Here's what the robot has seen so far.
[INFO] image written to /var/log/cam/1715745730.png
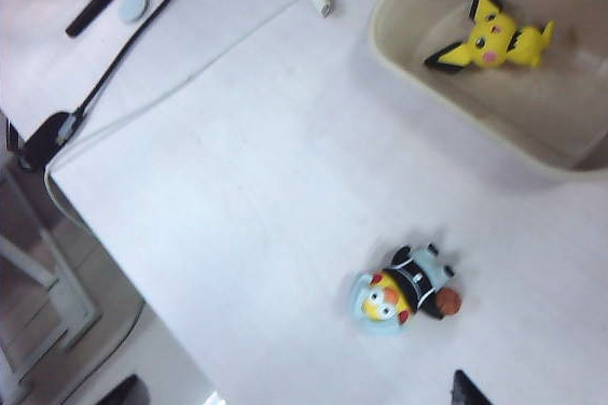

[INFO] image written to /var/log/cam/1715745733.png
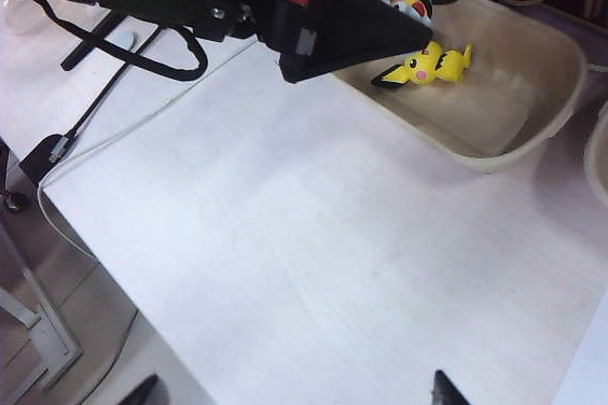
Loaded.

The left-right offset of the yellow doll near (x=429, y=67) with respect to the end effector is 64 mm to the right.
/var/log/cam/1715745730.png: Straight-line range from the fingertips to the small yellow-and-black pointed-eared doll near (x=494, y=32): 273 mm.
